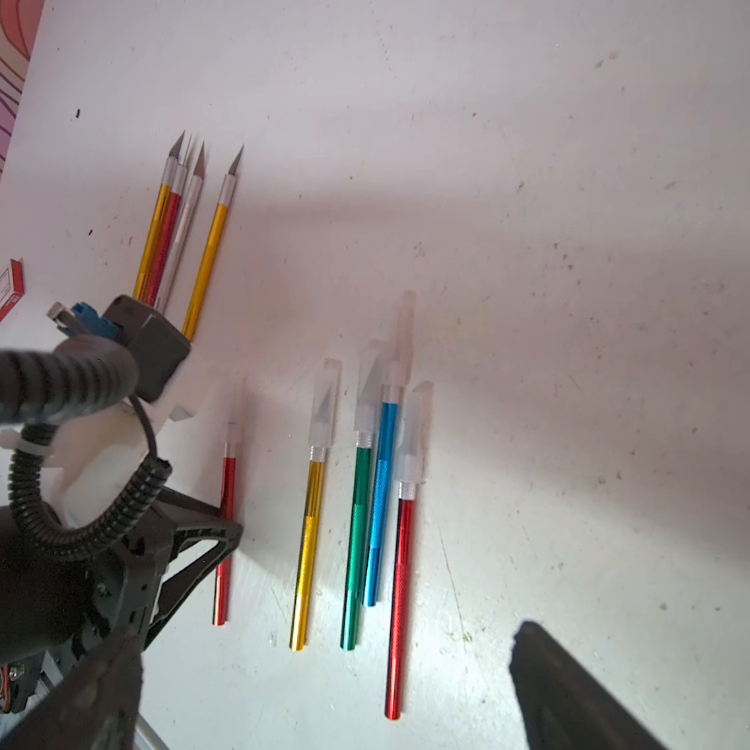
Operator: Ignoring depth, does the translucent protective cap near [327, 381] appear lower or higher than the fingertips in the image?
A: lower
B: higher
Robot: B
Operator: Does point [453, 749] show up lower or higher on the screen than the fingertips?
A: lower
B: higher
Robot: A
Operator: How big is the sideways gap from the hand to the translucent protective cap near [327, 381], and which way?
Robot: Left by 4 mm
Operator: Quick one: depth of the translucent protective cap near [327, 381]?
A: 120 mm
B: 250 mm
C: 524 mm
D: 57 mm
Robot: B
